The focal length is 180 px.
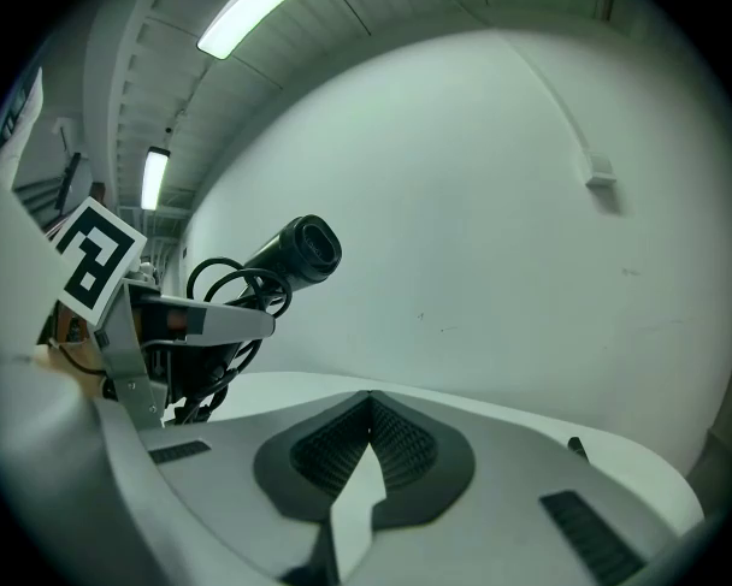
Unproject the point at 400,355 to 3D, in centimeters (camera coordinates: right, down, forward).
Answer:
(9.9, 18.0, 50.2)

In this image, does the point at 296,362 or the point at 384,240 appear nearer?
the point at 384,240

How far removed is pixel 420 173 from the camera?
451 millimetres

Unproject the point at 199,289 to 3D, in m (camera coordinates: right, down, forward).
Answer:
(-1.789, -0.046, 1.561)

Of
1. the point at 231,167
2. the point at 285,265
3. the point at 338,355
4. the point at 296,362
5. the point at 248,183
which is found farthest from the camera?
the point at 231,167

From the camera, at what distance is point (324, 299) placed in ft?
2.069

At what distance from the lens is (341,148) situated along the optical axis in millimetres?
580

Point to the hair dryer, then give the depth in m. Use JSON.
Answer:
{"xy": [302, 254], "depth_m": 0.160}

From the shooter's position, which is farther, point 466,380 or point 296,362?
point 296,362

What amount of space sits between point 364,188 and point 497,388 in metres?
0.692

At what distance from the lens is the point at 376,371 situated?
0.541 meters

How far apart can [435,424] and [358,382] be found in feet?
1.779

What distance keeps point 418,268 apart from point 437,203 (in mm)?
182

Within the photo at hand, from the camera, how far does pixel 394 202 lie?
1.619 feet

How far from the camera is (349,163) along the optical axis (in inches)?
22.16

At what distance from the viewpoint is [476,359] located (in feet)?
1.317

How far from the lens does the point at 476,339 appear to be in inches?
15.83

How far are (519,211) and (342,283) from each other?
0.537 meters
